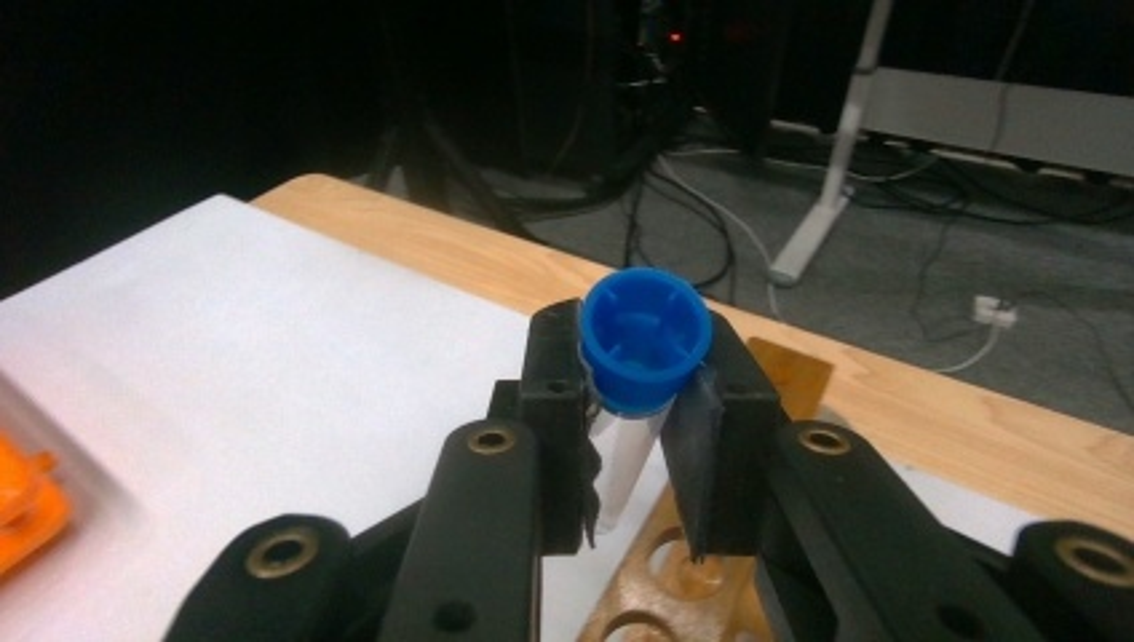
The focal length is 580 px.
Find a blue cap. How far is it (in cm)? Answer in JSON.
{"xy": [648, 327], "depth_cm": 9.3}
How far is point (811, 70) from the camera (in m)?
1.827
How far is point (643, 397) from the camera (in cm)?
8.6
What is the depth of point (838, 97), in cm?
185.2
